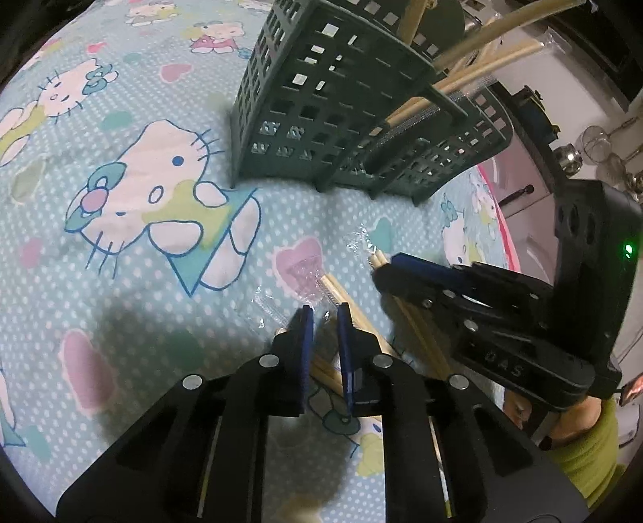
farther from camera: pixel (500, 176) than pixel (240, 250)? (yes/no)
yes
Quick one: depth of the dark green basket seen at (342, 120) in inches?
4.2 in
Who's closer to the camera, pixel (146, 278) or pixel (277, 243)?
pixel (146, 278)
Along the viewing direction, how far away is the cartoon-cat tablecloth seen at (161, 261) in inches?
3.7 in
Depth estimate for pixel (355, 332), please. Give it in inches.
3.9 in
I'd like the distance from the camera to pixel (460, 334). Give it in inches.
3.7 in
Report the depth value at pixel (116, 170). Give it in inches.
3.6 in
